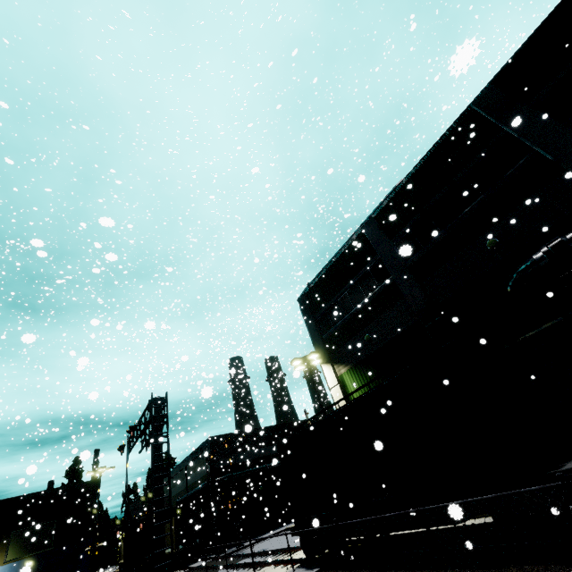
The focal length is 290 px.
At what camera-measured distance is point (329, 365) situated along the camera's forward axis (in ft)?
64.3

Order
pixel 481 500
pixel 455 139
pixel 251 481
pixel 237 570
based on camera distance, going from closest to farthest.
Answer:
pixel 481 500, pixel 455 139, pixel 237 570, pixel 251 481

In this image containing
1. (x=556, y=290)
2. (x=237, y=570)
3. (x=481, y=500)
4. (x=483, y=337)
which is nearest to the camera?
(x=481, y=500)

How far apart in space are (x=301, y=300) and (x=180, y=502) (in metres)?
34.7

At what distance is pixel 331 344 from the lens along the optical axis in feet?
65.6

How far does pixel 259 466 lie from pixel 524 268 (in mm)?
35904

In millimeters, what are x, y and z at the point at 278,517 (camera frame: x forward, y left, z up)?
(34000, 903, -27466)

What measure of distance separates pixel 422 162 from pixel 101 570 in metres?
19.9

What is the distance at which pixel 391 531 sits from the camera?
957 cm

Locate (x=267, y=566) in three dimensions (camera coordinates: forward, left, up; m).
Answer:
(15.68, 1.00, -15.36)

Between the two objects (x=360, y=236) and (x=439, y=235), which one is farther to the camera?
(x=360, y=236)

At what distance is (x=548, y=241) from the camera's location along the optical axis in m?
11.0

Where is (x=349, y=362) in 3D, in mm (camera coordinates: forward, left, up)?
(18391, -4109, -4914)

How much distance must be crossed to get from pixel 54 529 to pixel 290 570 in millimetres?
35325

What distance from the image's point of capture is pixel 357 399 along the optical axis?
10961mm

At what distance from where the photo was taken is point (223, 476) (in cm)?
3256

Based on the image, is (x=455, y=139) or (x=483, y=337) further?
(x=455, y=139)

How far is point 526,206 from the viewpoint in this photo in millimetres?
11656

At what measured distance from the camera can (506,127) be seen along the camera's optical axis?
12422mm

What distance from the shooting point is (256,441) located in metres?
38.2

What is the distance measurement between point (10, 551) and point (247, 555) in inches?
1088

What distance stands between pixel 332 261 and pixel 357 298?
3508mm
